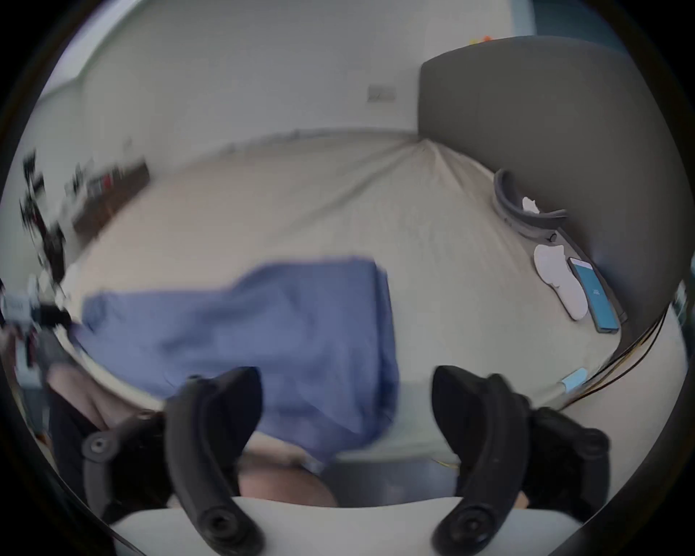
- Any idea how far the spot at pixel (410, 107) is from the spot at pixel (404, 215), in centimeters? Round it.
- distance from the spot at pixel (410, 107) to the spot at pixel (404, 215) is roughly 122 centimeters
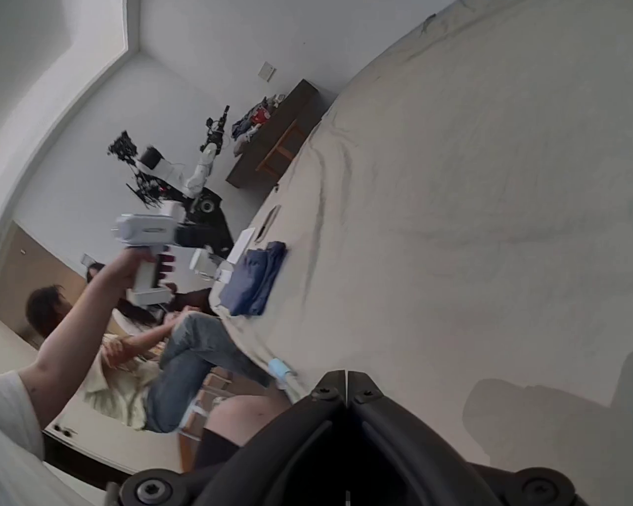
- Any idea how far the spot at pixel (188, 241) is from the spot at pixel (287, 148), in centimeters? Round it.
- distance from the spot at pixel (188, 241) to the spot at pixel (287, 148) is roughly 126 centimeters
